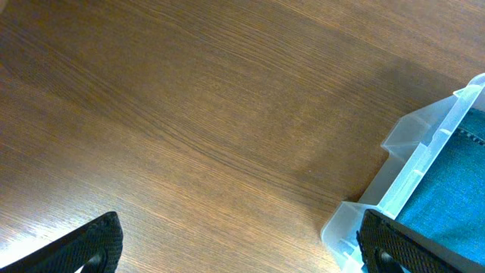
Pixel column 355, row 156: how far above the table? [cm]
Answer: about 0.0 centimeters
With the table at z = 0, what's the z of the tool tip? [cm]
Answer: about 27.4 centimeters
